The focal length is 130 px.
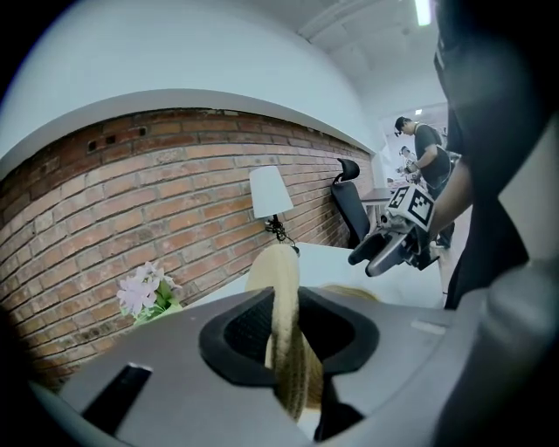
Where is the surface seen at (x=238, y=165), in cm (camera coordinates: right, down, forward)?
(-18.2, -24.5, 52.5)

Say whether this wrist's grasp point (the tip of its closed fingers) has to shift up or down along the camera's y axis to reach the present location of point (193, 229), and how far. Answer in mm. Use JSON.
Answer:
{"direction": "up", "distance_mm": 30}

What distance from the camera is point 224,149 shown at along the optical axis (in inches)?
18.93

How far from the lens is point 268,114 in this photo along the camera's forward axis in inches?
21.71

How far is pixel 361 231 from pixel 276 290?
1.023m

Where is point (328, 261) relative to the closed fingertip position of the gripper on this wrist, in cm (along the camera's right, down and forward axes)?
(17.0, 9.3, 36.1)

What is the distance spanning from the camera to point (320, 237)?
0.918 m

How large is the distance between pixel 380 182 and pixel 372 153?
0.601 metres

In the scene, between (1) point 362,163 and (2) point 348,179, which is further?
(1) point 362,163

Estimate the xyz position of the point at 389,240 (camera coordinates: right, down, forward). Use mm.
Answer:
(198, 33, 201)

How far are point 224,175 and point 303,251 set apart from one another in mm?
476

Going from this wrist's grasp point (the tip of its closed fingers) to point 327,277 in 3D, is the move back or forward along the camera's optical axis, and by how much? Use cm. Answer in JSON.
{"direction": "forward", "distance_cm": 28.4}

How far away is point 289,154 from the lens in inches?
28.43

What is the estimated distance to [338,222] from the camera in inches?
43.56

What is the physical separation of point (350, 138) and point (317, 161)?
0.620m

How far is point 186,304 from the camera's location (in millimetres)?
377

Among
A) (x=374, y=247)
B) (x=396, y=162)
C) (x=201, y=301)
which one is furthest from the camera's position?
(x=396, y=162)

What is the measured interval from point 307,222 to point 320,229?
15.0 centimetres

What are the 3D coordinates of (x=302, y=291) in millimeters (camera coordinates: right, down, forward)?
(18, 57, 102)

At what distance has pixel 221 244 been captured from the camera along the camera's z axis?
0.479m

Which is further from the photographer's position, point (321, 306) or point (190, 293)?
point (190, 293)

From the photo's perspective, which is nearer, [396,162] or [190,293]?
[190,293]

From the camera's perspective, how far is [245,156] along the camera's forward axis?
545mm

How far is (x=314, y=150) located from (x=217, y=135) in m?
0.693

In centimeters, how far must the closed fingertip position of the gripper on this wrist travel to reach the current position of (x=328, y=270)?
36.7

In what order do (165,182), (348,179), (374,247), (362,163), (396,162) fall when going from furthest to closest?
(396,162) > (362,163) > (348,179) > (165,182) > (374,247)

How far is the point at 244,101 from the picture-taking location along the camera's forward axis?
0.412 metres
